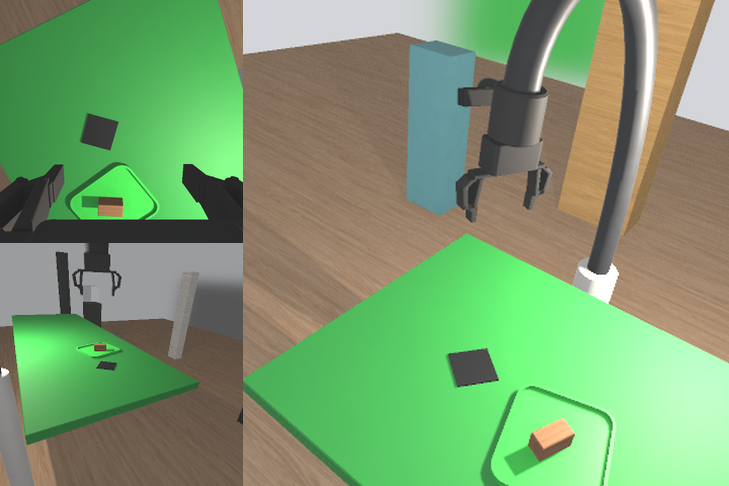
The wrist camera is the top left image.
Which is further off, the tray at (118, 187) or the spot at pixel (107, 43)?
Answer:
tray at (118, 187)
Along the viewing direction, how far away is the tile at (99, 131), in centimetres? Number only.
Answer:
42.4
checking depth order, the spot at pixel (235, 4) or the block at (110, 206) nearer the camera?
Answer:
block at (110, 206)
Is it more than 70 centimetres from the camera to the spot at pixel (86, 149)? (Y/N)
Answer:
N
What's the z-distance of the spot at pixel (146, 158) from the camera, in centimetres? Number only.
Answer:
44.5
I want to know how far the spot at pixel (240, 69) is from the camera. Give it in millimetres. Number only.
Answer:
510
